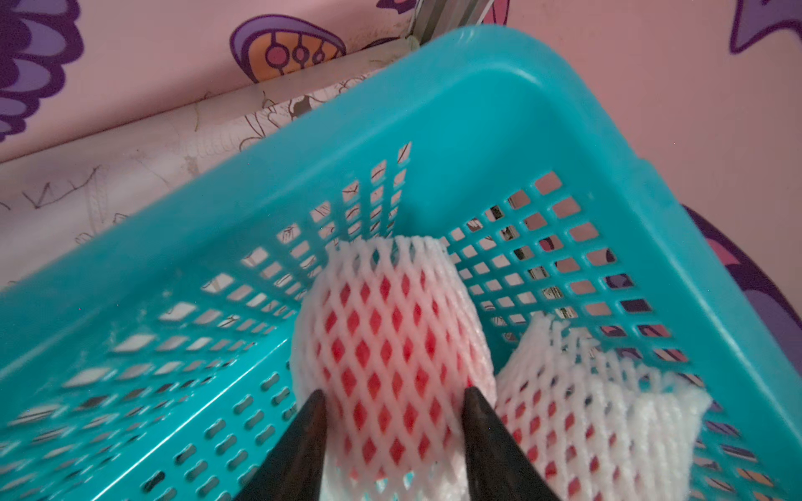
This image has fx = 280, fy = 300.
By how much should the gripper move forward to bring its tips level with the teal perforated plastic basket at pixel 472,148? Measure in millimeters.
The approach-axis offset between the TCP and the teal perforated plastic basket at pixel 472,148 is 45 millimeters.

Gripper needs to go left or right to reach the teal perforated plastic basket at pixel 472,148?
The teal perforated plastic basket at pixel 472,148 is positioned to the gripper's right.

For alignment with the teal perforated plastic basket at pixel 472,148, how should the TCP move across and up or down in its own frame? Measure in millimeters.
The in-plane displacement from the gripper axis to the teal perforated plastic basket at pixel 472,148 amounts to 28 millimeters to the right and 71 millimeters up.

